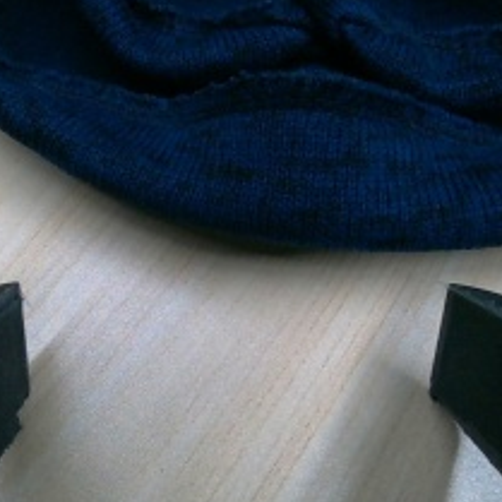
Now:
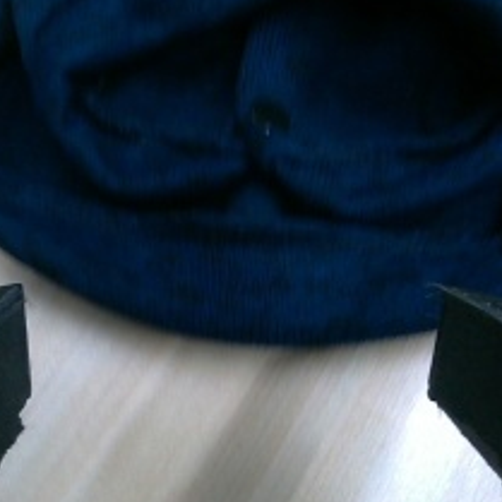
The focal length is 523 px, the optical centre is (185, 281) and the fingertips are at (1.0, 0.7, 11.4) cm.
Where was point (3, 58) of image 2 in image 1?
out of view
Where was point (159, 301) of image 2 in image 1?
[194, 186]
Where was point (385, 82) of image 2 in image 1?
out of view
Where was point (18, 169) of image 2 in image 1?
[27, 50]
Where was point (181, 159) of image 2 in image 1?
[225, 32]
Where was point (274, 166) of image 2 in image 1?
[343, 26]
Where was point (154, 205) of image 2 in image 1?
[192, 81]
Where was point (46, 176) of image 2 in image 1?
[61, 59]
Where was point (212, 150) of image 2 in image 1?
[264, 18]
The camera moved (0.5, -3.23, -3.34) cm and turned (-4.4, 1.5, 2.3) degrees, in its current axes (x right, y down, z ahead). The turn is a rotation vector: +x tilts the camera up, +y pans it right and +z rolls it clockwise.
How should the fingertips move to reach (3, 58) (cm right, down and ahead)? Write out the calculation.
Same point in image 1: out of view, so can't triangulate
Depth ~ 16.3 cm
Right of the camera = (x - centre x) * depth / focal length = (3 - 185) * 16.3 / 523 = -5.7 cm
Down from the camera = (y - centre y) * depth / focal length = (58 - 281) * 16.3 / 523 = -7.0 cm
From the fingertips = (right, down, depth) - fingertips = (-5.7, -7.0, 16.3) - (1.0, 0.7, 11.4) = (-6.7, -7.7, 4.9) cm
If I closed now, would that point be between the fingertips? no
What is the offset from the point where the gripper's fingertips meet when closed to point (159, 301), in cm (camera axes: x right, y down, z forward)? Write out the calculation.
Same point in image 1: (194, 186)
Lens distortion: small
Corrected for the turn = (194, 186) rotated by (4.4, -1.5, -2.3) degrees = (176, 144)
Parallax in y = 144 - 301 = -157 px
Pixels from centre = 144 - 281 = -137 px
Depth = (focal length * move down - pixels from centre * move ahead) / parallax = (523 * (-3.23) - (-137) * (-3.34)) / (-157) = (-1689.29 - 457.58) / (-157) = -2146.87 / (-157) = 13.7 cm
Right of the camera = (x - centre x) * depth / focal length = (159 - 185) * 13.7 / 523 = -0.7 cm
Down from the camera = (y - centre y) * depth / focal length = (301 - 281) * 13.7 / 523 = 0.5 cm
From the fingertips = (right, down, depth) - fingertips = (-0.7, 0.5, 13.7) - (1.0, 0.7, 11.4) = (-1.7, -0.2, 2.3) cm
If I closed now, would that point be between the fingertips? no
